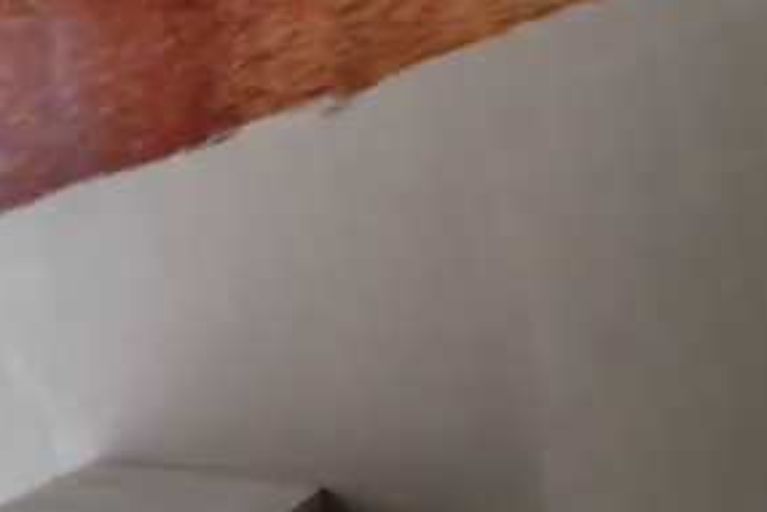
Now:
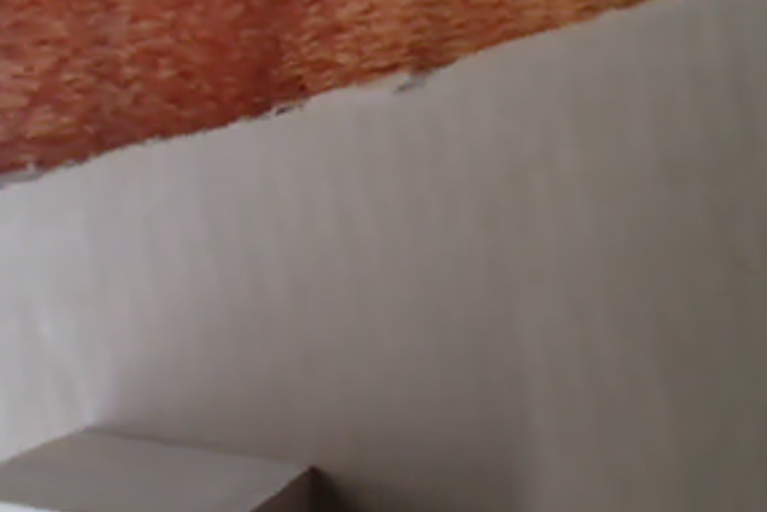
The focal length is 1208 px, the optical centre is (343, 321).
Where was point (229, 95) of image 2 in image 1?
[167, 128]
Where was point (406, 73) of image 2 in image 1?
[331, 96]
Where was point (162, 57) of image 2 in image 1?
[102, 94]
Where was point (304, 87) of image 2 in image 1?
[237, 115]
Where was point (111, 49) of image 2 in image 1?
[54, 89]
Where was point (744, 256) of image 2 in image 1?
[671, 260]
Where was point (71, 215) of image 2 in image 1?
[27, 253]
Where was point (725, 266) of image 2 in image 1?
[653, 272]
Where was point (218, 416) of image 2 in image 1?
[178, 442]
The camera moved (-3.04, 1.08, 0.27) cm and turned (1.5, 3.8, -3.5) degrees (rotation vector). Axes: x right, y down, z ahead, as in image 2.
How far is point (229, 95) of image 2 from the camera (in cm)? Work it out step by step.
Match in image 1: (167, 128)
Lens distortion: small
Without the rotation = (167, 128) rotated by (-1.5, -3.8, 3.5) degrees = (96, 145)
Parallax in x = 96 − 229 = -133 px
Pixels from centre = 96 − 343 = -247 px
Depth = (focal length × move right − pixels from centre × move ahead) / parallax = (1208 × (-3.04) − (-247) × 0.27) / (-133) = (-3672.32 − (-66.69)) / (-133) = -3605.63 / (-133) = 27.1 cm
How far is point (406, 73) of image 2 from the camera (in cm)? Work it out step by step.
Match in image 1: (331, 96)
Lens distortion: small
Without the rotation = (331, 96) rotated by (-1.5, -3.8, 3.5) degrees = (264, 125)
Parallax in x = 264 − 406 = -142 px
Pixels from centre = 264 − 343 = -79 px
Depth = (focal length × move right − pixels from centre × move ahead) / parallax = (1208 × (-3.04) − (-79) × 0.27) / (-142) = (-3672.32 − (-21.33)) / (-142) = -3650.99 / (-142) = 25.7 cm
